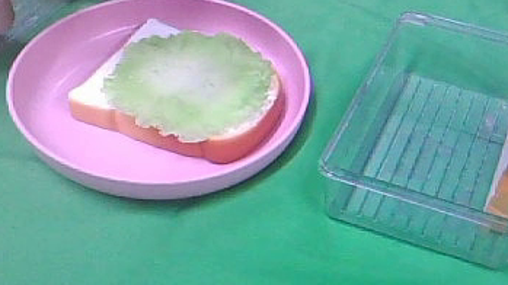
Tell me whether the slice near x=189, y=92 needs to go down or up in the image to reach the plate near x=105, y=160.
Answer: down
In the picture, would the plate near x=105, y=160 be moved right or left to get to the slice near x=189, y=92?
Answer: right
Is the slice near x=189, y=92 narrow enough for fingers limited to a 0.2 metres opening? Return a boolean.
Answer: True
